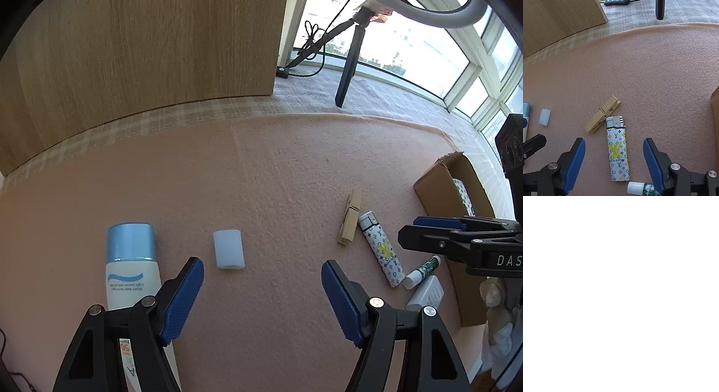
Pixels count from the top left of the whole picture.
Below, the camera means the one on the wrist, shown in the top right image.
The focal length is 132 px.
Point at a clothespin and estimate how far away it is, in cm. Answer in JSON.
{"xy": [602, 117], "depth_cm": 17.1}
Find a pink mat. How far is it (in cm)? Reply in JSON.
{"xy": [656, 78], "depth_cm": 16.8}
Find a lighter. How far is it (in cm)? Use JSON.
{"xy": [618, 148], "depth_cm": 15.0}
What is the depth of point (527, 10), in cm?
19.7
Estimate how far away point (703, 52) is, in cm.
14.9
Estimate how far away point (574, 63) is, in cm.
23.7
